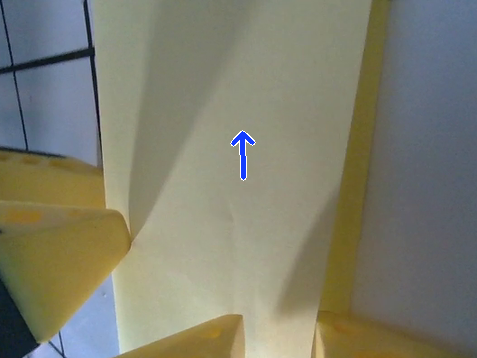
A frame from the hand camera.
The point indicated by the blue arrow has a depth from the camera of 10.2cm.
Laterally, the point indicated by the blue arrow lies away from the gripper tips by 0.9cm to the left.
